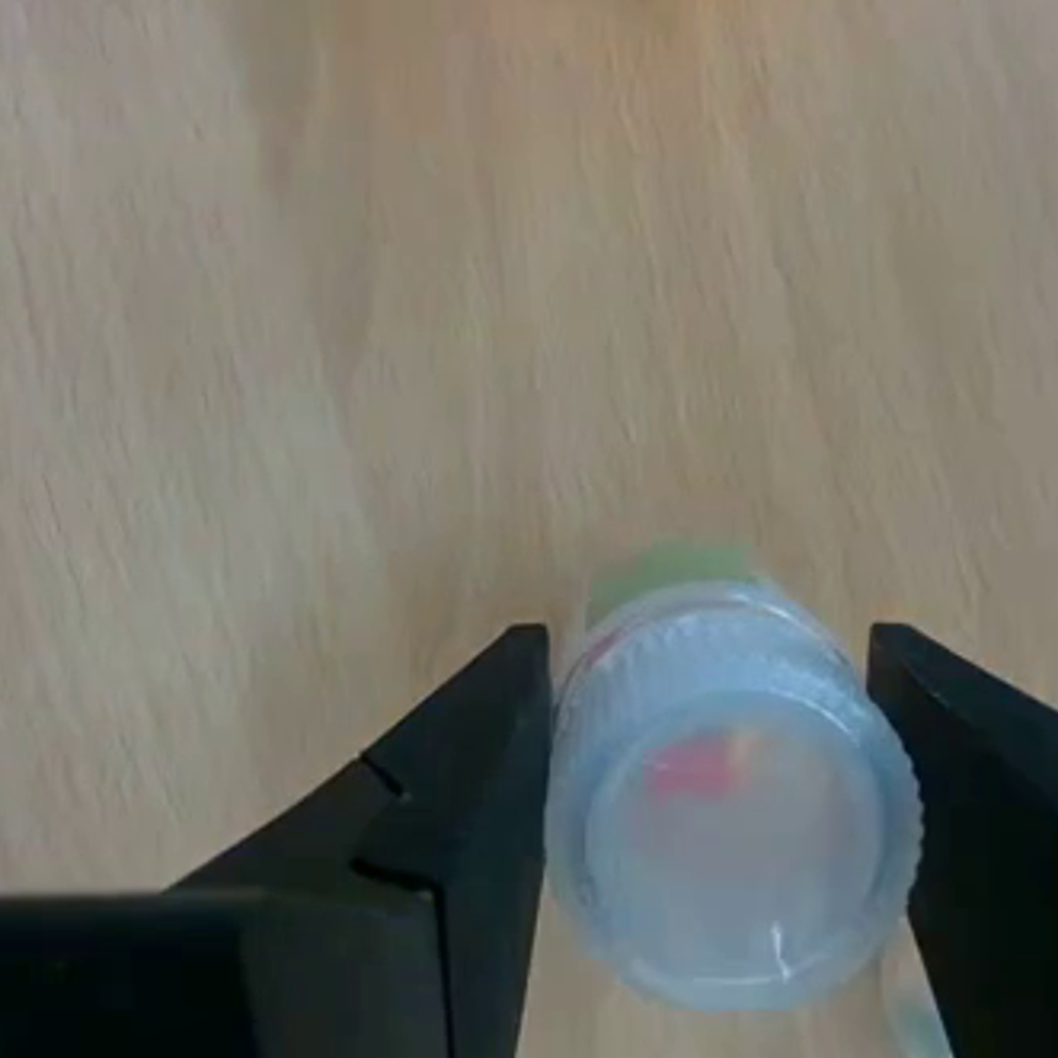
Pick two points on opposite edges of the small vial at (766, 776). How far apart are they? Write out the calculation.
Real span ≈ 2.9 cm
Edges: (551, 776), (912, 776)
Apparent span = 912 - 551 = 361 px
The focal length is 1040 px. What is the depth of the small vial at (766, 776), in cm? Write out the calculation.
Depth = focal length × real span / apparent span = 1040 × 2.9 / 361 = 8.4 cm
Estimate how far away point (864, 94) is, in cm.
14.4
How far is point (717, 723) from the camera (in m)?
0.08
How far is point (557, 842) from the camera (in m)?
0.08
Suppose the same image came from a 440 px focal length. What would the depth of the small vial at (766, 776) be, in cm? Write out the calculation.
Depth = focal length × real span / apparent span = 440 × 2.9 / 361 = 3.5 cm
